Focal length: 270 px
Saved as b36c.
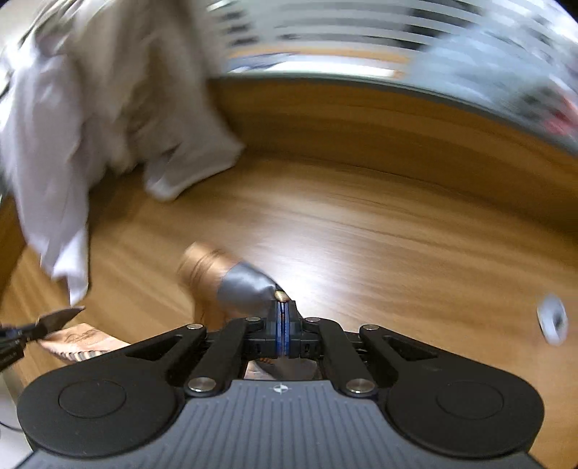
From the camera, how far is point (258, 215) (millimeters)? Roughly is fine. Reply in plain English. Roughly 348 mm.
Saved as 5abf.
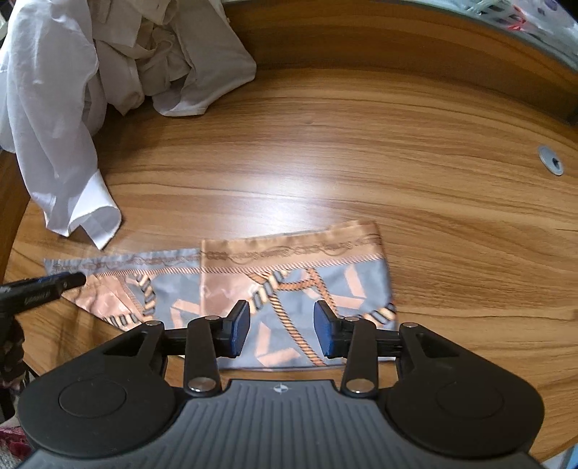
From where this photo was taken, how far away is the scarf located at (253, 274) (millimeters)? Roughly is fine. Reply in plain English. Estimated at 267 mm.
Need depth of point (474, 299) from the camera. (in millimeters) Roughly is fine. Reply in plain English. Depth: 212 mm.
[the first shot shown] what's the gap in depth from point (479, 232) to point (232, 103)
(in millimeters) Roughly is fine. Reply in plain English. Around 95 mm deeper.
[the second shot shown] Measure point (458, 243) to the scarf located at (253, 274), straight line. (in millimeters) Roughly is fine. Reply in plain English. Looks like 221 mm.
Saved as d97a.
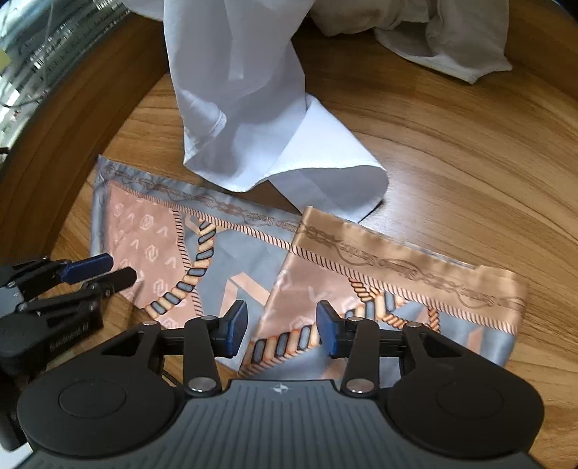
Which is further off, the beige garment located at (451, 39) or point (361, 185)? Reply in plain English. Probably the beige garment located at (451, 39).
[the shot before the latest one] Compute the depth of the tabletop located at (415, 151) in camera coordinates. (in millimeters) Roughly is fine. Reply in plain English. Around 291 mm.
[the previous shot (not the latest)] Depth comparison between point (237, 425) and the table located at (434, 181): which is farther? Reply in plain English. It's the table located at (434, 181).
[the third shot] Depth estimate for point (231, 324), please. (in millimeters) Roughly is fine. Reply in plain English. The depth is 96 mm.
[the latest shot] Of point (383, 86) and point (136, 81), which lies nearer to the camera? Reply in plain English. Point (383, 86) is closer to the camera.
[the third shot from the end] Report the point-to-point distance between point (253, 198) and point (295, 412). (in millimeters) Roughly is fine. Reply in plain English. Straight line: 338 mm.
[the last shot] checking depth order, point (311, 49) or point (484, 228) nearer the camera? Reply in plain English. Pretty sure it's point (484, 228).
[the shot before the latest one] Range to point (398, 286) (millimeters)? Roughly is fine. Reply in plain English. Its depth is about 237 mm.
